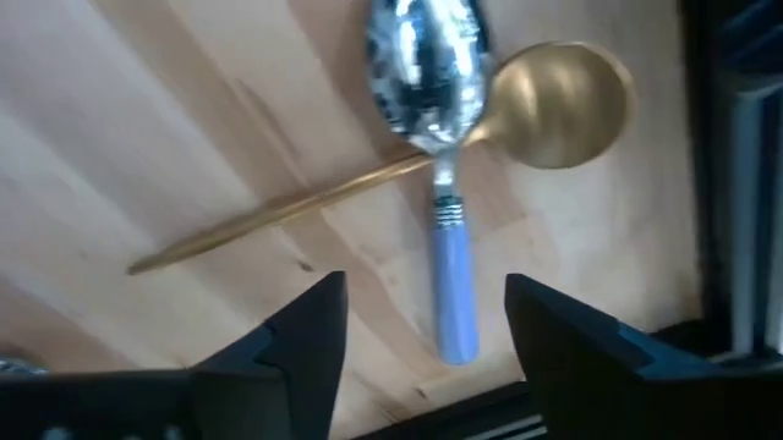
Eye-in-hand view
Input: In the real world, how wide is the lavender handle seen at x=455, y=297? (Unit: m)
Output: 0.015 m
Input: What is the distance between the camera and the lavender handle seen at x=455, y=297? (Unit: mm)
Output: 164 mm
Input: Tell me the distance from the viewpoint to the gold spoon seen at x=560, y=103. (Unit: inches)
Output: 4.8 in
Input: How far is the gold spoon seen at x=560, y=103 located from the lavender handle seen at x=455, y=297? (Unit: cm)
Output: 8.5 cm
